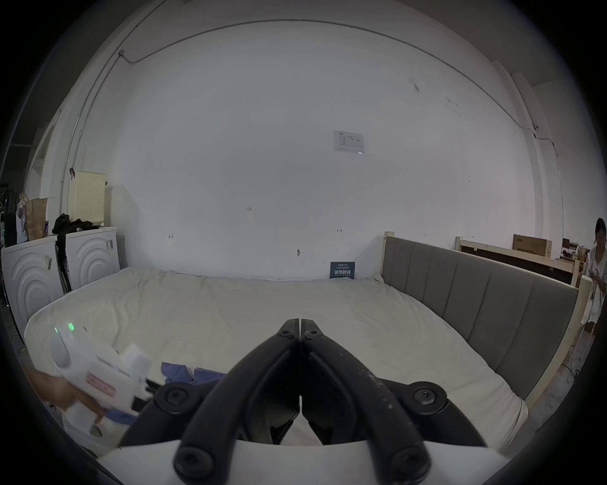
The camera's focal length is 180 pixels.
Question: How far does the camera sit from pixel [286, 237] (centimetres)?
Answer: 118.2 cm.

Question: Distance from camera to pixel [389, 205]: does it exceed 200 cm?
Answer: No.

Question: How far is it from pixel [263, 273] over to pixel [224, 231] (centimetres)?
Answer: 39.5 cm.

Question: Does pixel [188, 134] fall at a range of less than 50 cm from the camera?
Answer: No.

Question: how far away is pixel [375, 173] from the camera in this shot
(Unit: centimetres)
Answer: 116.0 cm.

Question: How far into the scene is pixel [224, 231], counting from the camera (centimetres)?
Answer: 115.2 cm.

